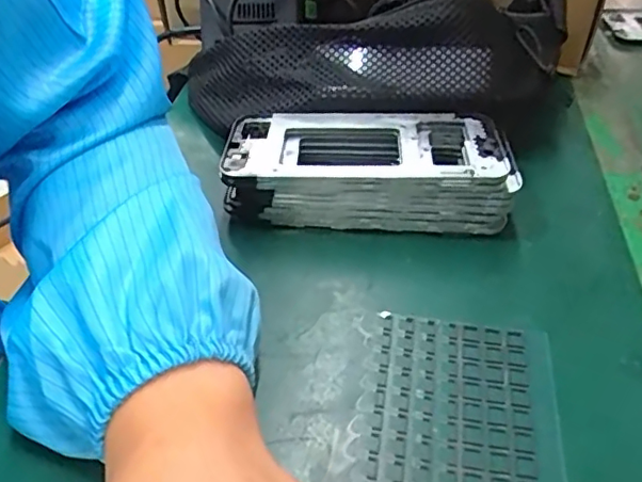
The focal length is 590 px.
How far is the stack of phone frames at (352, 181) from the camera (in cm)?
35.6
